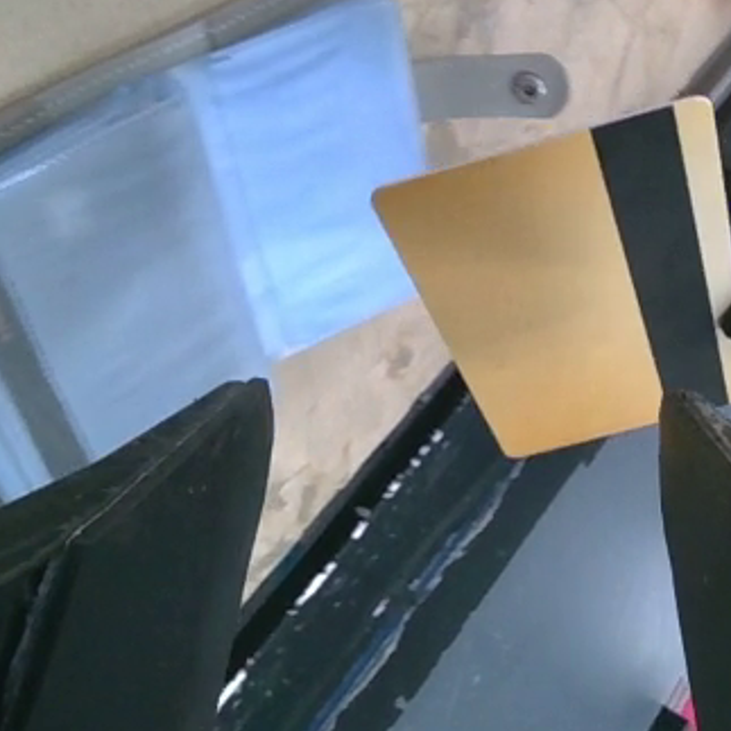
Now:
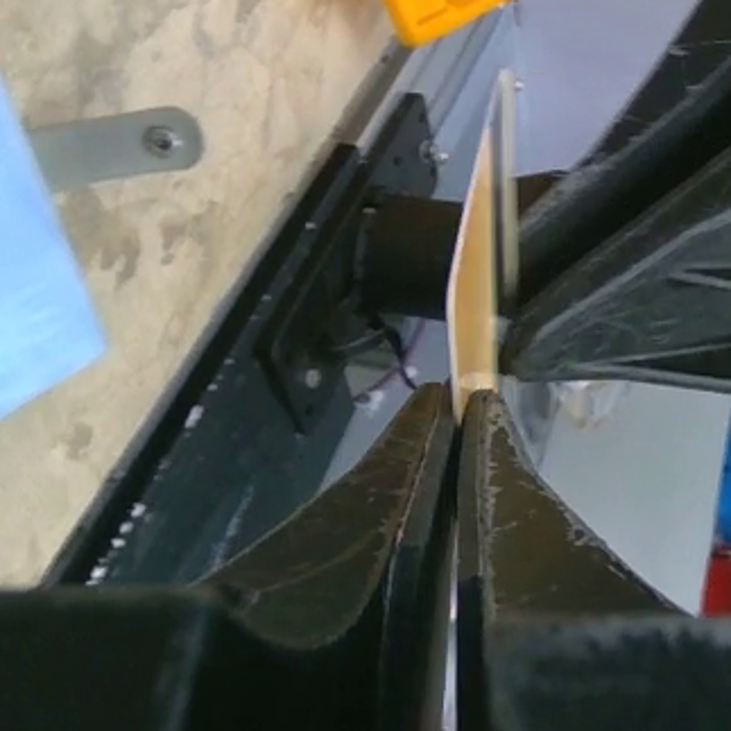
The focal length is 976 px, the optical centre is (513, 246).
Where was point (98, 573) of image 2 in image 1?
[394, 487]
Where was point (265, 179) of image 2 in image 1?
hidden
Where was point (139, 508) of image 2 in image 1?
[438, 434]
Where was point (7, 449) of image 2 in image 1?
[341, 356]
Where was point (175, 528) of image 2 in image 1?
[465, 461]
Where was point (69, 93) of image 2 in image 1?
[447, 28]
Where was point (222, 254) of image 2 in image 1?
hidden
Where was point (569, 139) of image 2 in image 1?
out of view
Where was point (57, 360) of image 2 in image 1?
[400, 285]
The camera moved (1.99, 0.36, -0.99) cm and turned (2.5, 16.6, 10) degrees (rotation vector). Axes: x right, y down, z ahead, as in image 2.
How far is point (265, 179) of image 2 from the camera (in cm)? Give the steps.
In image 1: hidden, so can't triangulate
Depth ≈ 43.0 cm
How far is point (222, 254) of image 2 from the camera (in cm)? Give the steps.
In image 1: hidden, so can't triangulate
Depth ≈ 40.5 cm
